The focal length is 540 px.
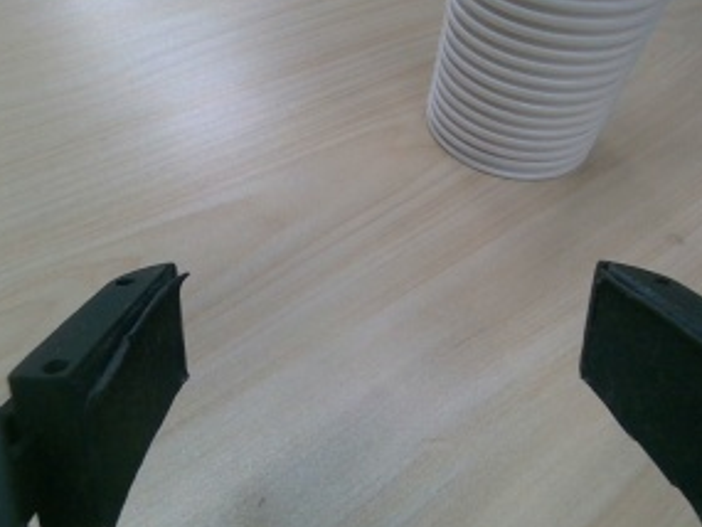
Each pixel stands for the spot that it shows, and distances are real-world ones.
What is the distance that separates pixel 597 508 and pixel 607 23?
14.1 cm

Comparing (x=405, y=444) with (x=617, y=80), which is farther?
(x=617, y=80)

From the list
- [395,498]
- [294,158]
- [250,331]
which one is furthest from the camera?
[294,158]

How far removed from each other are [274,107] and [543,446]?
0.568 ft

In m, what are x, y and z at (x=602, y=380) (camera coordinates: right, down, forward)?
(0.042, 0.020, 0.092)

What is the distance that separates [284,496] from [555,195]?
0.15 m

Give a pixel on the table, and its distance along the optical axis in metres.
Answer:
(178, 121), 0.228 metres

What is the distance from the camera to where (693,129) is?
0.24 meters

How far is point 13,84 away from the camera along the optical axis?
0.779 feet

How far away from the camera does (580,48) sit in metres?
0.17

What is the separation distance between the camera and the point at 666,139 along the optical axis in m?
0.24

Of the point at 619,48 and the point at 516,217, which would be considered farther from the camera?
the point at 516,217

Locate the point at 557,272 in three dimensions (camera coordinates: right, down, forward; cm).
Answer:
(7.3, 0.3, 19.1)

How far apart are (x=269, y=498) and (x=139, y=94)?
0.19 m

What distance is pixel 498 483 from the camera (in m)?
0.14

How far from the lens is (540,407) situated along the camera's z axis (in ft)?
0.52

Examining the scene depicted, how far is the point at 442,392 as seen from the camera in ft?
0.53

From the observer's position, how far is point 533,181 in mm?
218
